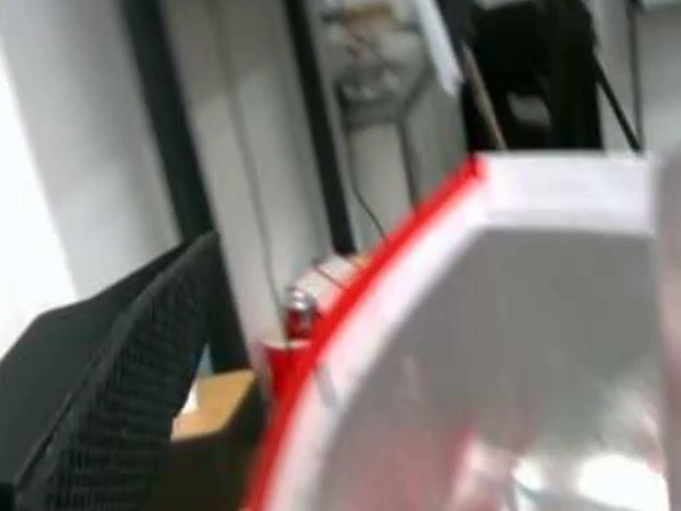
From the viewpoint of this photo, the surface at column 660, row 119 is 236 cm away.
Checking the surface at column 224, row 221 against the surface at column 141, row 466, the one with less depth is the surface at column 141, row 466.
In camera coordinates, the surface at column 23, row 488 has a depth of 8 cm.
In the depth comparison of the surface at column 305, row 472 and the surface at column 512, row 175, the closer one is the surface at column 305, row 472.
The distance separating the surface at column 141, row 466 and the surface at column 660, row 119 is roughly 262 cm.
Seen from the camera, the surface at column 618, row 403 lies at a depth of 37 cm.
